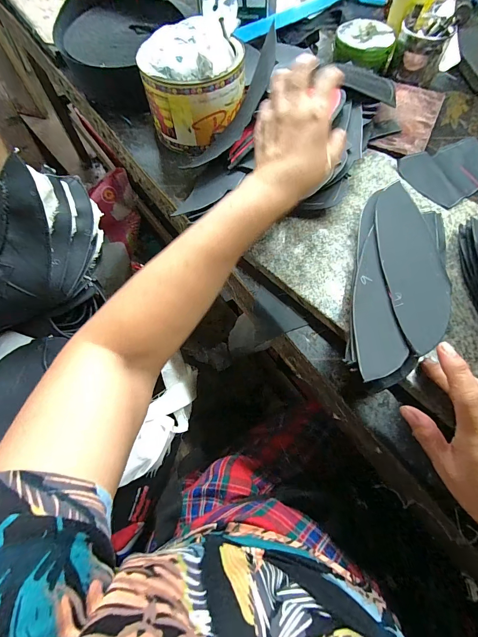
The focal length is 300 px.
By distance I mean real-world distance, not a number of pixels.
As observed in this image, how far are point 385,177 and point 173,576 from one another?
496 mm

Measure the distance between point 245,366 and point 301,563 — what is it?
737 millimetres

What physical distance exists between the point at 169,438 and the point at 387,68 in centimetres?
76.0

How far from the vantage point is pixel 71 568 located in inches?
5.39

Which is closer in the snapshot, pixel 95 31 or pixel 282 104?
pixel 282 104

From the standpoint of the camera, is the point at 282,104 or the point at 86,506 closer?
the point at 86,506

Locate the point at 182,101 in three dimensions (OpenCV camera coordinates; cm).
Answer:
(-7.6, -29.5, 40.5)

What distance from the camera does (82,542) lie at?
0.146 meters

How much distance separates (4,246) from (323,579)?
0.556 m

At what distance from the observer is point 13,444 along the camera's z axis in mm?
180

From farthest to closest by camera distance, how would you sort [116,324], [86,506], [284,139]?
[284,139], [116,324], [86,506]

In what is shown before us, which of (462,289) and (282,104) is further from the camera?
(462,289)

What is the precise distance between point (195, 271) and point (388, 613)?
0.383 m

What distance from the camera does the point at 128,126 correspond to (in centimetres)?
51.0

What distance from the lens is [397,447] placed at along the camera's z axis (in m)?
0.298

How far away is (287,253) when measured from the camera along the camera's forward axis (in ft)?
1.217

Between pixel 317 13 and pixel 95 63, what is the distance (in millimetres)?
506

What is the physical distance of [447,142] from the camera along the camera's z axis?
47.5 centimetres

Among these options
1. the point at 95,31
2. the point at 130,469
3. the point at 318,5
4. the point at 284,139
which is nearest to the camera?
the point at 284,139

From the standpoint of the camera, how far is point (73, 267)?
1.655 feet

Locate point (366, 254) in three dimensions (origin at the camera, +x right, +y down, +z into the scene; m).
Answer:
(0.144, -0.073, 0.339)

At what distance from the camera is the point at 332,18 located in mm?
622

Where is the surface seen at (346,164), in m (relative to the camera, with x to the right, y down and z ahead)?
(0.141, -0.202, 0.389)
